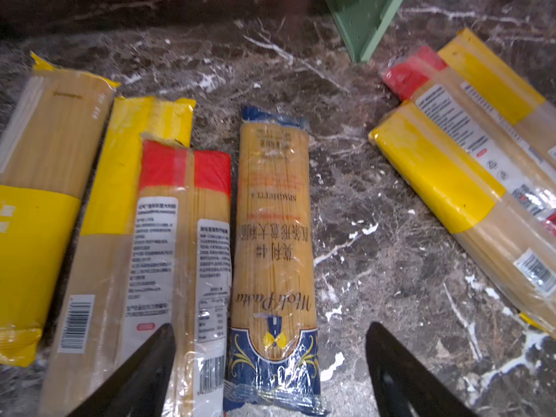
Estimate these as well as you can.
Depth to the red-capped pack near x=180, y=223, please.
20.3 cm
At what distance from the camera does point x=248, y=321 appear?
19.8 cm
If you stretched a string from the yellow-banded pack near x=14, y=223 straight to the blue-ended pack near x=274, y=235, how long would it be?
22.1 cm
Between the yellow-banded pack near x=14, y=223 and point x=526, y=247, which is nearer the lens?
The yellow-banded pack near x=14, y=223
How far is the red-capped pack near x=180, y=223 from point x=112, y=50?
25.9 cm
